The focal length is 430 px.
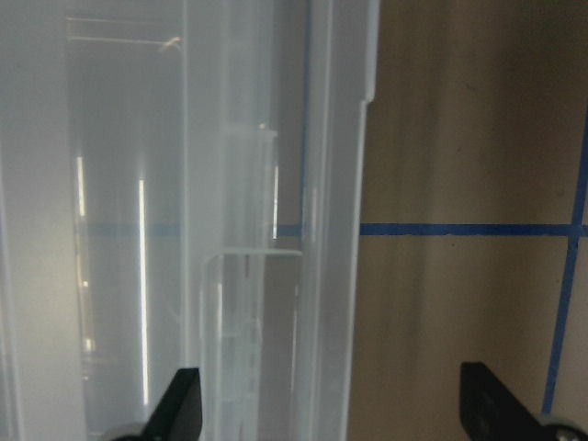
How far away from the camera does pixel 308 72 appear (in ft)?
1.05

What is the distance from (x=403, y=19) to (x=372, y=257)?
185 millimetres

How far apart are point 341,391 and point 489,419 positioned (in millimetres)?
96

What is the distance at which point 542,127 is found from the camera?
34.7 centimetres

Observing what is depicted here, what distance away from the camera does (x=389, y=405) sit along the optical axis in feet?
1.25

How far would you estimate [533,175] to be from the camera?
354 mm

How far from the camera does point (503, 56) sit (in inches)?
13.08

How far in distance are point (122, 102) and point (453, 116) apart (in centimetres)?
24.9

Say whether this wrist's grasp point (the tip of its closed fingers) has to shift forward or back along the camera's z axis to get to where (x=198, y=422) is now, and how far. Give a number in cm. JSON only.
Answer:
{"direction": "back", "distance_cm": 1.8}

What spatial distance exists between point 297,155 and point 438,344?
8.12 inches

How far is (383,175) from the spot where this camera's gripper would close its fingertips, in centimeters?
21.1

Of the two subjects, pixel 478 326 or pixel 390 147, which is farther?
pixel 478 326

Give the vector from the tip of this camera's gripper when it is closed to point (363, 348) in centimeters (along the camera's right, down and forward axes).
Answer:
(4.6, 5.2, 20.7)

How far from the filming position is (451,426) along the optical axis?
391 millimetres

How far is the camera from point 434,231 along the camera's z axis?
0.35 m

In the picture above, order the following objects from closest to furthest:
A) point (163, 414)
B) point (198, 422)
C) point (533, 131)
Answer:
point (163, 414) < point (198, 422) < point (533, 131)

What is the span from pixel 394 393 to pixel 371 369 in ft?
0.11

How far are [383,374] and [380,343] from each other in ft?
0.10

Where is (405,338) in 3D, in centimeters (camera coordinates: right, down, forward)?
(9.5, 10.2, 36.9)

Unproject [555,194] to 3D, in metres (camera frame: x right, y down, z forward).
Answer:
(0.218, -0.022, 0.359)

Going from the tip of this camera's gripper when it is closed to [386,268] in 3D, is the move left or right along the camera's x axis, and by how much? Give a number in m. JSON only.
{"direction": "right", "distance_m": 0.063}

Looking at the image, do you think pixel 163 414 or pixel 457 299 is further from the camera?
pixel 457 299

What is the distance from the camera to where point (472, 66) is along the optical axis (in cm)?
33.1

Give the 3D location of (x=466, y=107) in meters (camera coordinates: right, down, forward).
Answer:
(0.134, -0.089, 0.337)

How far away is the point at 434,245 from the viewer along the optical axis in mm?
356

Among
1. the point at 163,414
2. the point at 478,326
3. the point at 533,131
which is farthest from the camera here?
the point at 478,326
